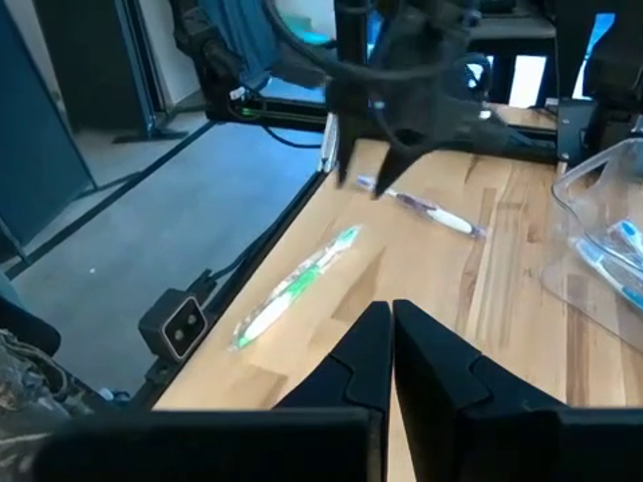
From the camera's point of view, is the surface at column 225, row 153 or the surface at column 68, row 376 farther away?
The surface at column 225, row 153

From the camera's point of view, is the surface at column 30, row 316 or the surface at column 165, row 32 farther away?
The surface at column 165, row 32

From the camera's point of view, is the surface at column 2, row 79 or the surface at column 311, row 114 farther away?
The surface at column 2, row 79

